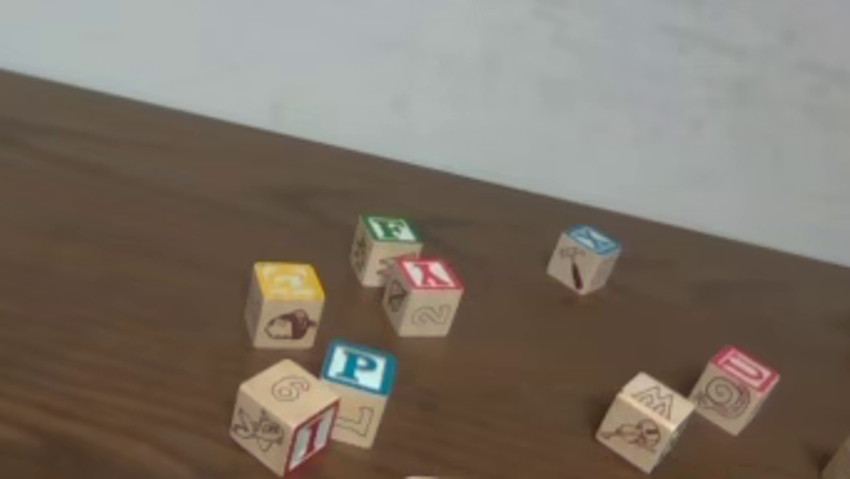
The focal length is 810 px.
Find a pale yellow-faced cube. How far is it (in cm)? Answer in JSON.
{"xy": [644, 422], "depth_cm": 36.9}
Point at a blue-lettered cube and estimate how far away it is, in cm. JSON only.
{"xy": [362, 370], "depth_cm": 34.4}
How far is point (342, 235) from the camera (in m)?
0.499
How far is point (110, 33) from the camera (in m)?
0.575
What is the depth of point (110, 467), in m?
0.308
